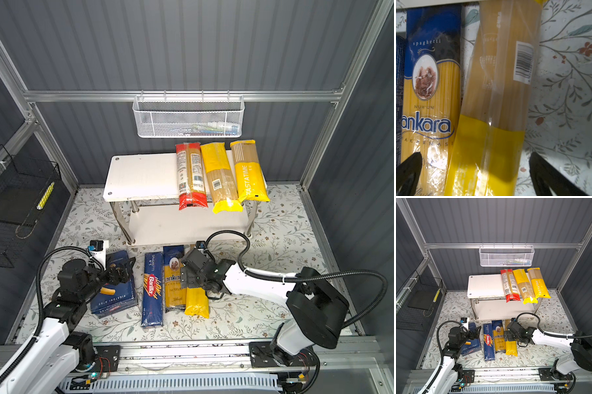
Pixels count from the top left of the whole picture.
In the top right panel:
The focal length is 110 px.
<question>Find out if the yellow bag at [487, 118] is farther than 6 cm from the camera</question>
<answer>yes</answer>
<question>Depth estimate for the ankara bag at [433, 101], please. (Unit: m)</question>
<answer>The ankara bag at [433, 101] sits about 0.128 m away.</answer>
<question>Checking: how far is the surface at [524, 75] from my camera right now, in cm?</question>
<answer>It's about 11.8 cm away.</answer>
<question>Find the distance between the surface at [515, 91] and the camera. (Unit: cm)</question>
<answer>Estimated at 11.4 cm.</answer>
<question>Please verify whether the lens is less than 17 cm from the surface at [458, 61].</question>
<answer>yes</answer>
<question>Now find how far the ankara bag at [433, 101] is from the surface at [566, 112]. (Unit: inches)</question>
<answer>Just about 6.4 in.</answer>
